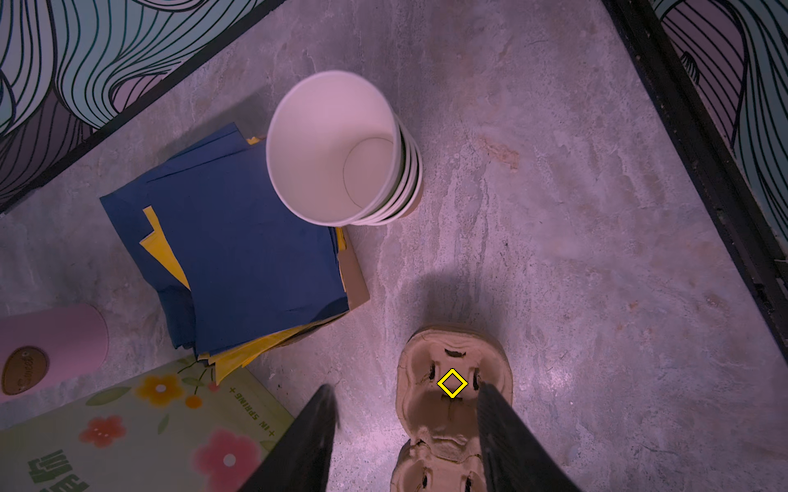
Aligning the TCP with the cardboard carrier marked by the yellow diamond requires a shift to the right.
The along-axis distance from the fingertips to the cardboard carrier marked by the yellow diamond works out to 141 mm.
